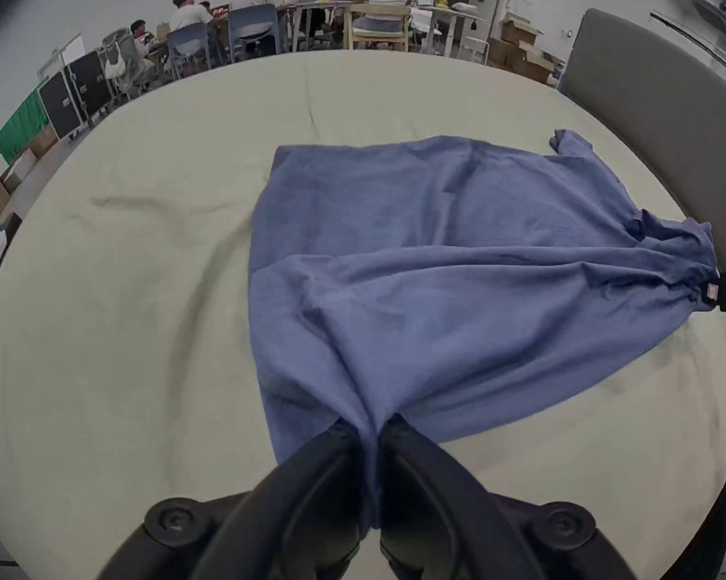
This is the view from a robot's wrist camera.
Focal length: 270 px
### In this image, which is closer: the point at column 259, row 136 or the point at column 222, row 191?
point at column 222, row 191

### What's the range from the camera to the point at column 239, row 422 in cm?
15.4

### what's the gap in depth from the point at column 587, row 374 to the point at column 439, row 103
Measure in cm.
25.3

